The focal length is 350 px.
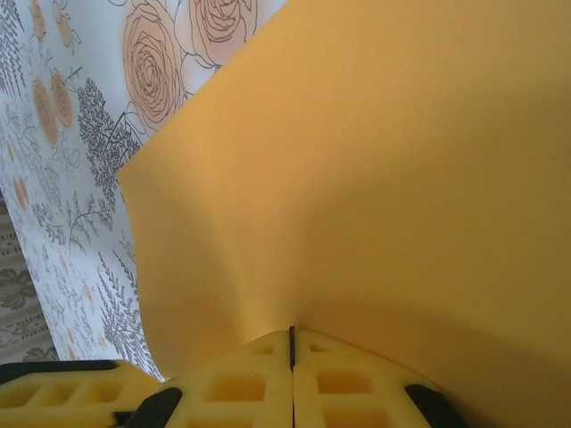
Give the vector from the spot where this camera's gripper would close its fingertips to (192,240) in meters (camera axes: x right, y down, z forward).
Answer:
(-0.033, -0.027, 0.024)

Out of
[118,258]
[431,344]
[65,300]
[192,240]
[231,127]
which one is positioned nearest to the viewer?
[431,344]

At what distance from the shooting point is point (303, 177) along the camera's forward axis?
2.97 inches

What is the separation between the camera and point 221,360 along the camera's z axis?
0.240 ft

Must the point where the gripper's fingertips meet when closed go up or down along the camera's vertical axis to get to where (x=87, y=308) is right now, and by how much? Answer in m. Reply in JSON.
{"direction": "down", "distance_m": 0.041}

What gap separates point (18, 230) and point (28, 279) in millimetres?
144

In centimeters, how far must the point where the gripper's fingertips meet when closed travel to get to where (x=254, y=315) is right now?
1.6

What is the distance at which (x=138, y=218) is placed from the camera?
0.465ft

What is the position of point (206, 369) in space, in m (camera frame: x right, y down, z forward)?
(-0.016, 0.031, 0.069)

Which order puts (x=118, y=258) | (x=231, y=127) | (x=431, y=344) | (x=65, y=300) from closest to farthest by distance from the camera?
(x=431, y=344) → (x=231, y=127) → (x=118, y=258) → (x=65, y=300)

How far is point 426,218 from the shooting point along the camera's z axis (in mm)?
58

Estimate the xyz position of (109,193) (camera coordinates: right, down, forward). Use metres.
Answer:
(-0.087, -0.010, 0.168)

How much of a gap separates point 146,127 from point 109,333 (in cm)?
18.8

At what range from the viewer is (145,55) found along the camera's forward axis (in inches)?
4.33

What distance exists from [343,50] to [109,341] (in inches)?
10.63

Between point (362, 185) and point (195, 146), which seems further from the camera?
point (195, 146)

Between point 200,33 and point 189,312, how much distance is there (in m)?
0.10

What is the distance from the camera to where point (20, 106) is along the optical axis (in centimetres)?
25.3

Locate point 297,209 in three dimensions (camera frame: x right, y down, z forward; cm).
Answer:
(0.2, -0.1, 8.0)

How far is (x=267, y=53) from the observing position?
74 millimetres

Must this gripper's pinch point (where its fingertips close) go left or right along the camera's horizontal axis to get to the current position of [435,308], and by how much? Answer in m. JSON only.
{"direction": "right", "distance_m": 0.025}

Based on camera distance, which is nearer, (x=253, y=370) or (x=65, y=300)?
(x=253, y=370)

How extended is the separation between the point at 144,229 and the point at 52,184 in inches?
6.34

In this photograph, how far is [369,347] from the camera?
0.07 m

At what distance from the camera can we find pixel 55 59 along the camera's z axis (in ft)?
0.57

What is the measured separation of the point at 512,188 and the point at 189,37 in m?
0.08

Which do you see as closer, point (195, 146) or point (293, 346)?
point (293, 346)
